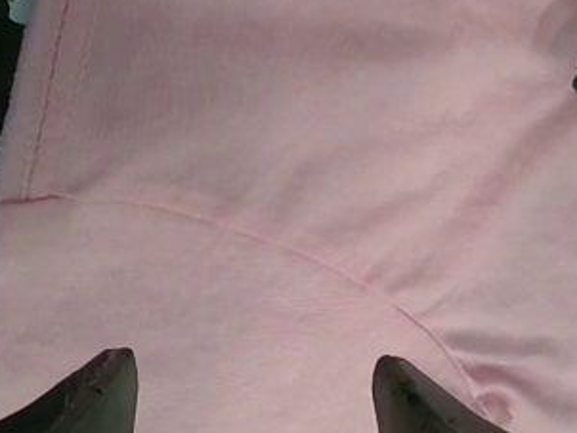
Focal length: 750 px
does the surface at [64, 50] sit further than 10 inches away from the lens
No

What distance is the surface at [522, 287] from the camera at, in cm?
26.8 centimeters

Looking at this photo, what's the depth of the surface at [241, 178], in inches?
7.5 inches

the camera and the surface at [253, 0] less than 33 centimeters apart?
Yes

